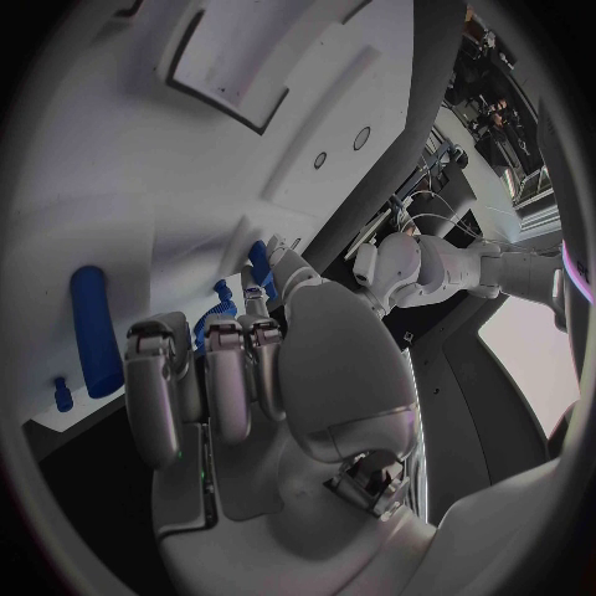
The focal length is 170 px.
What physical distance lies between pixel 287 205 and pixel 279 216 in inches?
0.64

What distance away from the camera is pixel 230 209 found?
0.321ft

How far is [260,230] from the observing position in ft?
0.46

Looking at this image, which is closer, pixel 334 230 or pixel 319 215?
pixel 319 215

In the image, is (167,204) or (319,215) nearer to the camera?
(167,204)

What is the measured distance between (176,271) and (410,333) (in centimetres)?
371.6

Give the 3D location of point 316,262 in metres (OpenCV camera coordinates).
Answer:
(0.060, -0.076, 0.442)

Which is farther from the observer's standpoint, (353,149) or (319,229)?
(319,229)

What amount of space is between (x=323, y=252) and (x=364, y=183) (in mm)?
195

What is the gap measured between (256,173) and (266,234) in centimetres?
6.1

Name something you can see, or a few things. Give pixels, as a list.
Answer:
- blue cylinder [94,330]

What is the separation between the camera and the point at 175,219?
0.229 feet

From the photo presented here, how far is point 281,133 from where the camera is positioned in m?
0.08

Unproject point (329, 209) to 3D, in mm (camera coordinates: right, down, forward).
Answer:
(48, -94, 206)

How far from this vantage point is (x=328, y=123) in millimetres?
85

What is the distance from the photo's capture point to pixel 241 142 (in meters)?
0.07

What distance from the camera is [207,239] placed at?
10.1cm

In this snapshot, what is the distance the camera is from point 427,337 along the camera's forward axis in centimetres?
251.9
